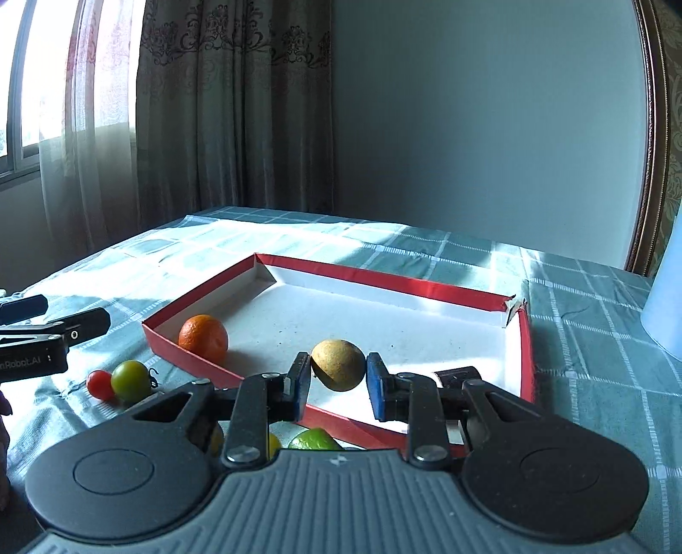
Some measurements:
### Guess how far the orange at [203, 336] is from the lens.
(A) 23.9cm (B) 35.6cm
A

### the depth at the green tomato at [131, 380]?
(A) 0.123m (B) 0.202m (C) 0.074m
B

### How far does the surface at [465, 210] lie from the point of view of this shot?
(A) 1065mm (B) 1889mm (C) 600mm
A

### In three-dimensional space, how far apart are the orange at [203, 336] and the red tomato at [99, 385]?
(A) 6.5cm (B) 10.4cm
B

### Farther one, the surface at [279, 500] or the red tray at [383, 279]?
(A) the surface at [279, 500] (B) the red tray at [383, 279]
B

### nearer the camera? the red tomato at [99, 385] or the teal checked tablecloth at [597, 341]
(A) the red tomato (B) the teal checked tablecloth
A

